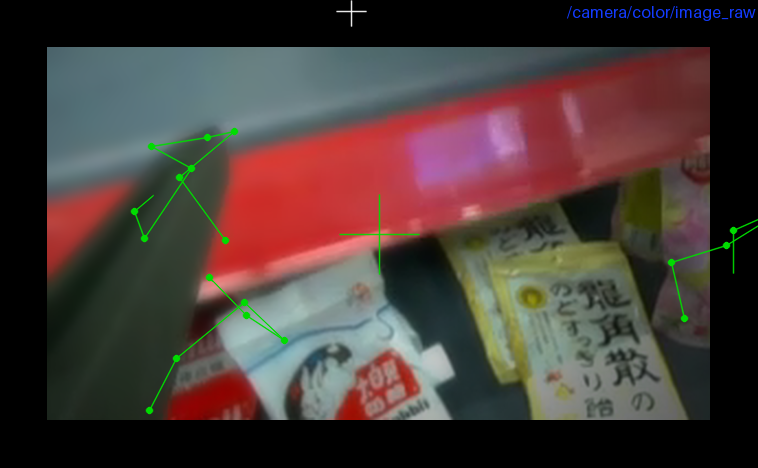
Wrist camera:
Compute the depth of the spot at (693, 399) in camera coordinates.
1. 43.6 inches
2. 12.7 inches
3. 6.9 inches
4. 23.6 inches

4

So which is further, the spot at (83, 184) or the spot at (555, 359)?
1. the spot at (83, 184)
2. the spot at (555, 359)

2

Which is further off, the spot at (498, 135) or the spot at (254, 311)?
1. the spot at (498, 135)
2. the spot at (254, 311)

2

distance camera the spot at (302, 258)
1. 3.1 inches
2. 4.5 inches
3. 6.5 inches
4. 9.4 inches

4

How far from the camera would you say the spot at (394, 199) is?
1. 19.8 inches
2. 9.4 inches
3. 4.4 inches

2

